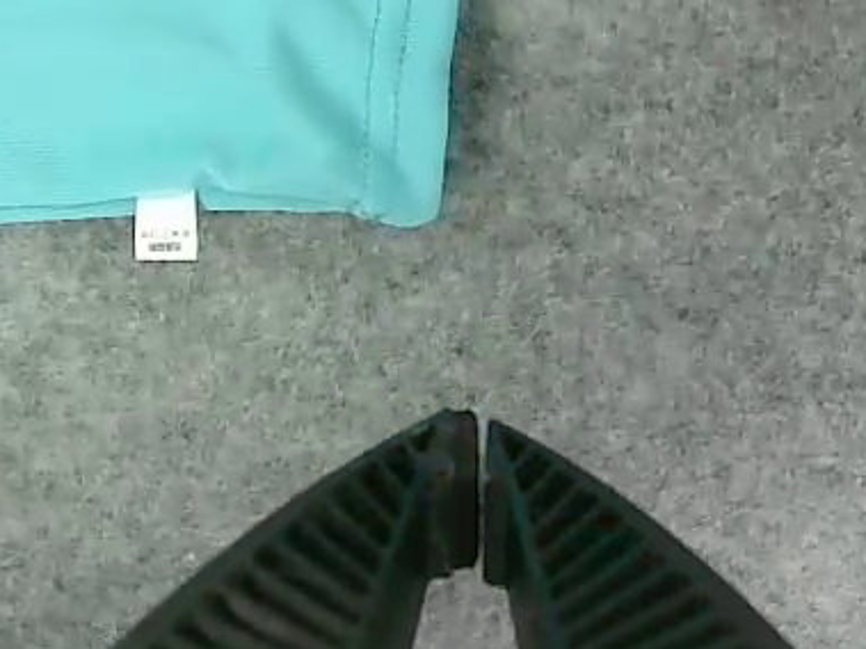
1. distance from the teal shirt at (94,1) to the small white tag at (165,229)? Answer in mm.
53 mm
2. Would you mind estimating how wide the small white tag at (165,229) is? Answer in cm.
1.5 cm
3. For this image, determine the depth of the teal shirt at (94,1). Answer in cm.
22.9 cm
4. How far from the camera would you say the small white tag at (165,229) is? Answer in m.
0.245 m
